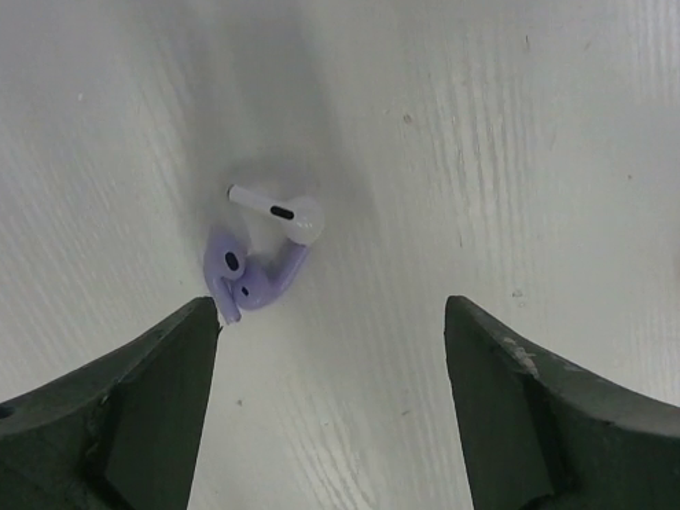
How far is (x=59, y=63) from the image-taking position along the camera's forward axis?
6.19 inches

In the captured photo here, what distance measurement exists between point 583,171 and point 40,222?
0.186m

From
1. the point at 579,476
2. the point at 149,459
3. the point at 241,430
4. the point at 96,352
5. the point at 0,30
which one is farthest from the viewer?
the point at 241,430

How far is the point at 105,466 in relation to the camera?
0.076 meters

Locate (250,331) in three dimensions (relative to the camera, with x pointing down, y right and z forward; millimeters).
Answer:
(29, -34, 202)

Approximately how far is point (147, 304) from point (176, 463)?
0.095 metres

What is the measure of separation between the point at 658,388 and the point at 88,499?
0.767 ft

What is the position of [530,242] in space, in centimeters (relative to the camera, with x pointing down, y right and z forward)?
(-0.5, 6.9, 19.5)

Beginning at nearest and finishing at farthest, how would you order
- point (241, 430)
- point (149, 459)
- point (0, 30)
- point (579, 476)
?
point (579, 476) < point (149, 459) < point (0, 30) < point (241, 430)

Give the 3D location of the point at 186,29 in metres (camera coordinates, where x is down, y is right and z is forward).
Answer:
(-0.067, -0.046, 0.156)

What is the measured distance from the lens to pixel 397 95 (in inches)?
6.64

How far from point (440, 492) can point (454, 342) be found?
0.471ft

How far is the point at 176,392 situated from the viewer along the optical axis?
109mm

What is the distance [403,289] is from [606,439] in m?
0.139

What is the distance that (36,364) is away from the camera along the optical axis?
20.2 cm

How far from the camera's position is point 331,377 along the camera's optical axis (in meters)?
0.215

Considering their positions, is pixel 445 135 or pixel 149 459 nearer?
pixel 149 459

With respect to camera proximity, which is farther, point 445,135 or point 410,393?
point 410,393

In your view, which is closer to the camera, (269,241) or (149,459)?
(149,459)

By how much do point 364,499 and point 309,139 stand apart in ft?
0.548

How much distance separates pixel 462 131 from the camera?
0.175m

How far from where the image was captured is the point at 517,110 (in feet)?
0.569

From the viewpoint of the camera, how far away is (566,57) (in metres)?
0.167
